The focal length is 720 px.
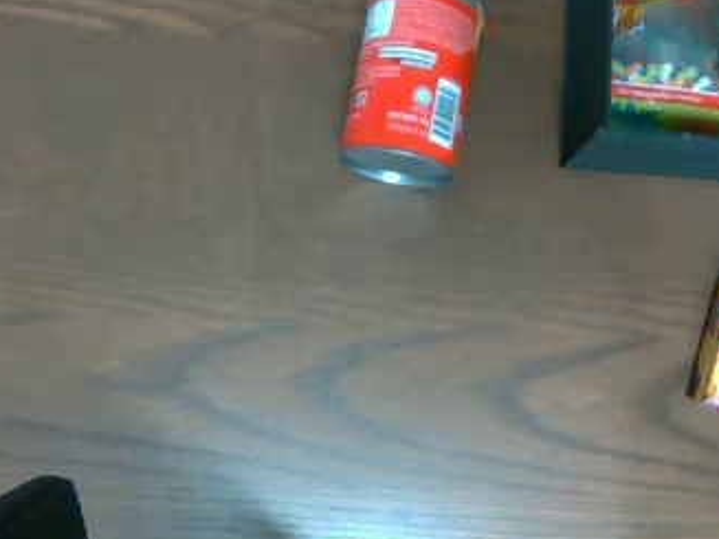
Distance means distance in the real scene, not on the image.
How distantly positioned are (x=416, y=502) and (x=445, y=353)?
9.1 centimetres

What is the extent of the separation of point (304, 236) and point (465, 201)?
0.10 metres

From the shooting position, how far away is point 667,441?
427mm

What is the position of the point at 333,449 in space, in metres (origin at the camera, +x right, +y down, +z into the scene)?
(-0.015, 0.108, 0.431)

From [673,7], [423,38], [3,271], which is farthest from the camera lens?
[3,271]

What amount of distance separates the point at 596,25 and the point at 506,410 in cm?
23.3

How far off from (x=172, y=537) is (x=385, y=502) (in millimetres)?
127

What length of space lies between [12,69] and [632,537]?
1.582 feet

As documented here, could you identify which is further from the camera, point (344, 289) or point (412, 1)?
point (344, 289)

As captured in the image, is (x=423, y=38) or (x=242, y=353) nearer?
(x=423, y=38)

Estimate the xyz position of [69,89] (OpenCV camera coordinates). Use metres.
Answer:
(-0.182, -0.114, 0.462)

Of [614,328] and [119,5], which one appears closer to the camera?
[614,328]

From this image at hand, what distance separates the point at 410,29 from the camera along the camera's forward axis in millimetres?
391

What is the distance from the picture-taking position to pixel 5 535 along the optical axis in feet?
0.27

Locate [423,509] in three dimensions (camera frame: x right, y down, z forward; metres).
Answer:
(0.039, 0.143, 0.426)

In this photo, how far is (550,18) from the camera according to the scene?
18.16 inches

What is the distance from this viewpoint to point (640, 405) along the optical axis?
43.0 cm

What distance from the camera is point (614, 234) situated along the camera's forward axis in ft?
1.45

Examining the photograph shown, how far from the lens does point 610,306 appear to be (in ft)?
1.44

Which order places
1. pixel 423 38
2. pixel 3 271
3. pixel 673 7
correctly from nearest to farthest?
pixel 423 38
pixel 673 7
pixel 3 271

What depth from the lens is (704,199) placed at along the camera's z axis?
444 mm

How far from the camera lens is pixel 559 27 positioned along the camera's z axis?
46.0cm

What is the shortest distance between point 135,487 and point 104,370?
71 millimetres
